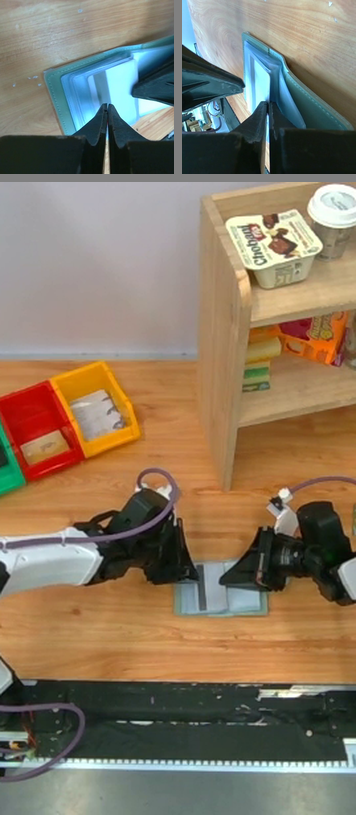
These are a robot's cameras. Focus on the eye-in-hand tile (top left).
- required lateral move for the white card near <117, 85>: right
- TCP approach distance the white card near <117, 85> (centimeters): 2.2
